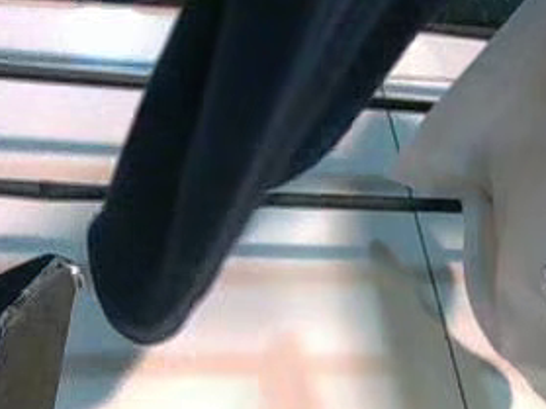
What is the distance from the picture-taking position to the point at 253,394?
2.535 ft

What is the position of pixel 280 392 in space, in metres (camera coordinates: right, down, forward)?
(0.007, 0.180, 0.781)

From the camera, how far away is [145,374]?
0.752 meters

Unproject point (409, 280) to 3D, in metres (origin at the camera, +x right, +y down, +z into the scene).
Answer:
(0.148, 0.082, 0.879)

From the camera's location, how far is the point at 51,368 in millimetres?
101

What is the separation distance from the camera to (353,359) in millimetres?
818

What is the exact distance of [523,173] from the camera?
2.271 ft

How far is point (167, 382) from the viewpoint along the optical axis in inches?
29.70

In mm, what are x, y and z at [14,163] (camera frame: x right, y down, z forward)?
(-260, -42, 808)

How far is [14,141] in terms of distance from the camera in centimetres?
82.0

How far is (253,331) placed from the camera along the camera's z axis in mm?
803

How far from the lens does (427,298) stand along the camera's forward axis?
0.873 meters
